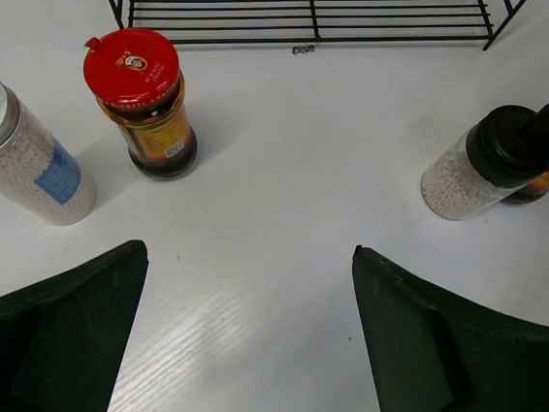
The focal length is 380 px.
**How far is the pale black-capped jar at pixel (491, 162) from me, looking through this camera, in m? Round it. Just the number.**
0.30

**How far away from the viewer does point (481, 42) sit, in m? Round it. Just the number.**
0.47

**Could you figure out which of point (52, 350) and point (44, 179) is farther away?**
point (44, 179)

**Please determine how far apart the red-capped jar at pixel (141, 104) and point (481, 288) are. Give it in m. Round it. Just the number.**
0.34

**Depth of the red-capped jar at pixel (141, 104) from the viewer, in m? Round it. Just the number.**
0.26

